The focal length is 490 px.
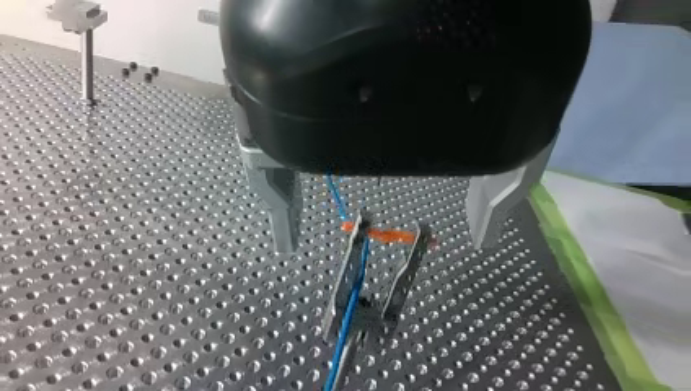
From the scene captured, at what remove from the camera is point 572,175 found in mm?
801

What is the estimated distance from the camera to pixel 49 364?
292 mm

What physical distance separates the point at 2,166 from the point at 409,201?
399 millimetres

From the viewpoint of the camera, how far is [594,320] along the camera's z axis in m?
0.466

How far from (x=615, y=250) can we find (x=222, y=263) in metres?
0.473

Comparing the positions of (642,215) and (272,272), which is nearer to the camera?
(272,272)

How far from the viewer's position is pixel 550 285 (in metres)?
0.497

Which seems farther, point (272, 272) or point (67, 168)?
point (67, 168)

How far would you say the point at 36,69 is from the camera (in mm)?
617

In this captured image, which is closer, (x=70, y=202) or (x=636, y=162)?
(x=70, y=202)

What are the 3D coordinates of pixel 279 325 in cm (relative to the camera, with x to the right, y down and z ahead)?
(-5.2, 8.3, 36.1)

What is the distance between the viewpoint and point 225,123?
0.625 meters

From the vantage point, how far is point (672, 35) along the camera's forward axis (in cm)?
102.3

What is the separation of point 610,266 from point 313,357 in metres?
0.395

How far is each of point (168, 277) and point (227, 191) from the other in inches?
5.40

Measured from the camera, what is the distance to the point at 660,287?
559 millimetres

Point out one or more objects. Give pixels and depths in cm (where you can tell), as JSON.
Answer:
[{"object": "two-pronged clip", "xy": [406, 271], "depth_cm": 20.1}, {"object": "orange strip", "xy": [391, 237]}]

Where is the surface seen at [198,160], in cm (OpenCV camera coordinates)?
(-16.4, -5.4, 53.0)
